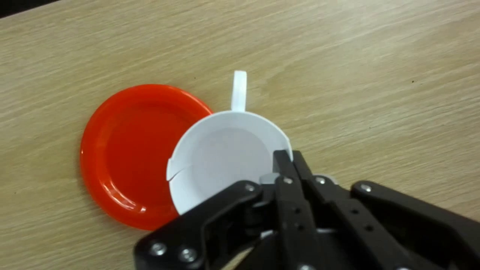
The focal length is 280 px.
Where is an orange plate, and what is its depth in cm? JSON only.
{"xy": [123, 157], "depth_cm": 25.9}
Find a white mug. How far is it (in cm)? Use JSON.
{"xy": [228, 157], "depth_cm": 18.4}
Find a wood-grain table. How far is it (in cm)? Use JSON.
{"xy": [375, 93], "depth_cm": 27.4}
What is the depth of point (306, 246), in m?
0.08
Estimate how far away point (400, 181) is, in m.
0.28
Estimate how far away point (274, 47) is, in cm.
26.5
